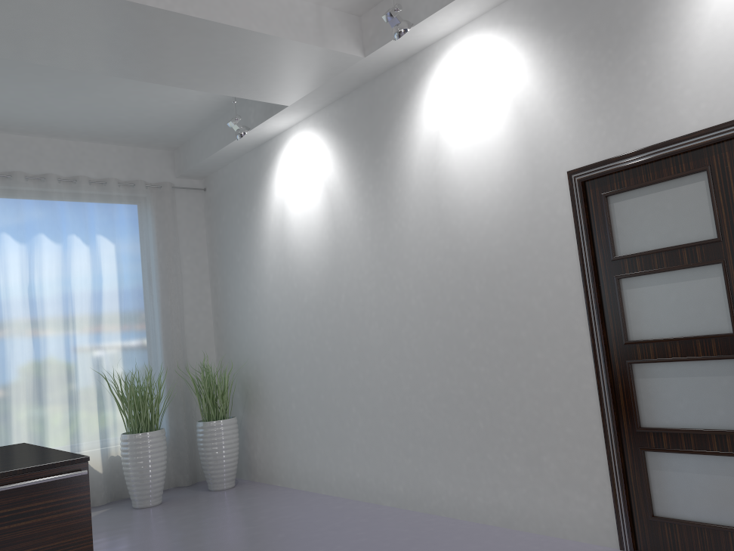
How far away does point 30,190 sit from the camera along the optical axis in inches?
246

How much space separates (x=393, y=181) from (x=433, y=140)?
489 mm

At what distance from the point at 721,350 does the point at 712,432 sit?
40 cm

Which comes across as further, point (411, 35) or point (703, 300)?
point (411, 35)

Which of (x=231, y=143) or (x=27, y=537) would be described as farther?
(x=231, y=143)

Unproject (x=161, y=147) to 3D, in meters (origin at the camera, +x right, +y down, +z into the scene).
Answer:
(-2.17, -1.36, 7.07)

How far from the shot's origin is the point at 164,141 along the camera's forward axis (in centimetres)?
691

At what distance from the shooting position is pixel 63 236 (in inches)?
249

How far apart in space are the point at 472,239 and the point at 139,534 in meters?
3.27

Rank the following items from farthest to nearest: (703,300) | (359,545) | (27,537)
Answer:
(359,545) > (703,300) > (27,537)

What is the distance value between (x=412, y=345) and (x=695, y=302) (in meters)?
2.02

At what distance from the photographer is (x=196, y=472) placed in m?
6.85

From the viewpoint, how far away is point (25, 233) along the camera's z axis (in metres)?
6.11

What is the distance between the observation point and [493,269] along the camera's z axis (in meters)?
4.20

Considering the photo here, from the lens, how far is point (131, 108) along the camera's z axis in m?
5.94

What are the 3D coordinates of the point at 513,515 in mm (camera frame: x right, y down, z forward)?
(900, 1471, 4110)

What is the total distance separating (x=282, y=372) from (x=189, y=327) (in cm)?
146

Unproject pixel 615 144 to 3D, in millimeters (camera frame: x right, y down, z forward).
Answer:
(1317, -692, 3534)

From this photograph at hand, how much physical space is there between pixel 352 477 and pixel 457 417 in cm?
134

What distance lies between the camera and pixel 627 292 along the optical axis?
11.6 feet

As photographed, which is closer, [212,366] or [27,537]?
[27,537]

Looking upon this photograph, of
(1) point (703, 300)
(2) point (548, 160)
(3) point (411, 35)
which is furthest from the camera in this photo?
(3) point (411, 35)

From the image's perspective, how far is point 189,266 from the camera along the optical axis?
7.18 metres
